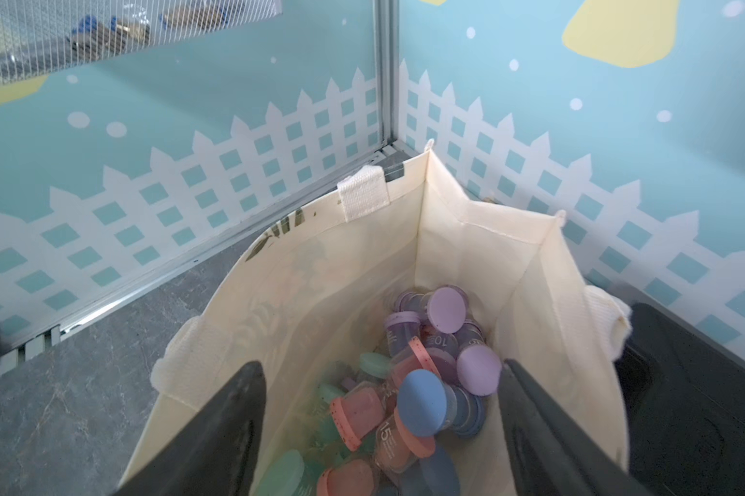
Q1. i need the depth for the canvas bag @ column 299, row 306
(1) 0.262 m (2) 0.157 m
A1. 1

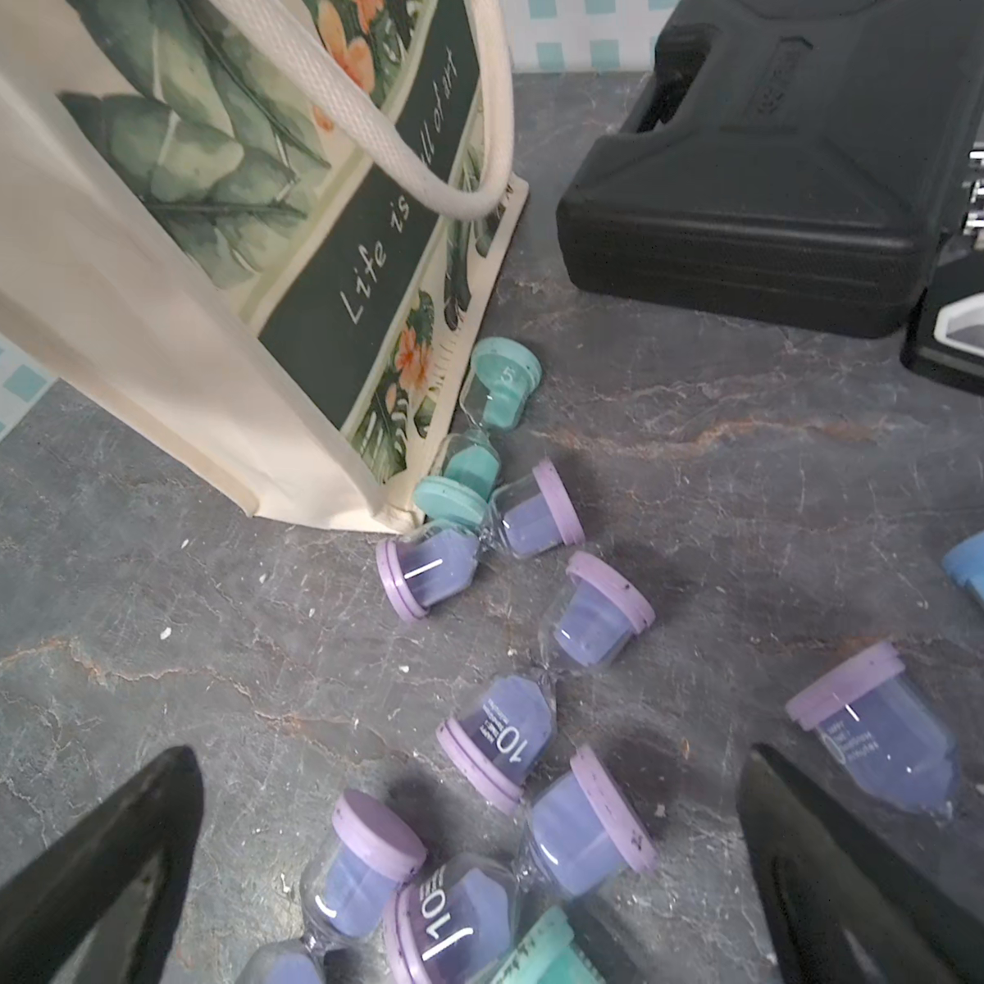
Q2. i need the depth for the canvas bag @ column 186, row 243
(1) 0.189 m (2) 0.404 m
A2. 1

